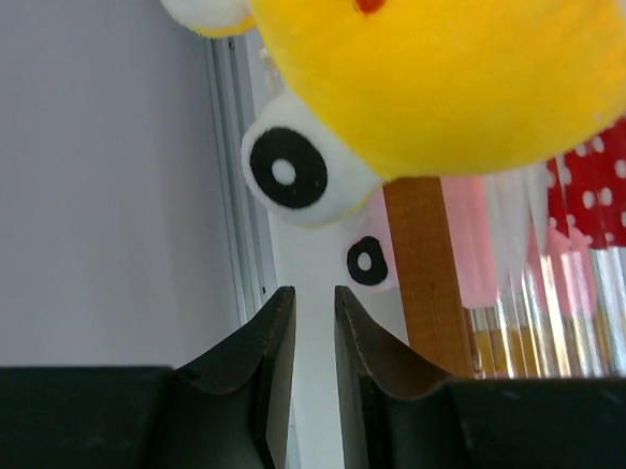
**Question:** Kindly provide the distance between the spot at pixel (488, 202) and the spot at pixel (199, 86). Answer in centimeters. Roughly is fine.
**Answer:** Approx. 44 cm.

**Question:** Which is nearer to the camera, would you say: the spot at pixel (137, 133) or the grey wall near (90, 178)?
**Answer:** The grey wall near (90, 178).

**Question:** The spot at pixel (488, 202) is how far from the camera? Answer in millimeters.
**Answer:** Approx. 182 mm.

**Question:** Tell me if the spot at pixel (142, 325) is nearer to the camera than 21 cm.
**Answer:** No.

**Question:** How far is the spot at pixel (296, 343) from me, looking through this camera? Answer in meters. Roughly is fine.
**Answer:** Approx. 0.48 m.

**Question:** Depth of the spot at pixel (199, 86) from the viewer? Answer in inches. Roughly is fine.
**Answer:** Approx. 21 in.

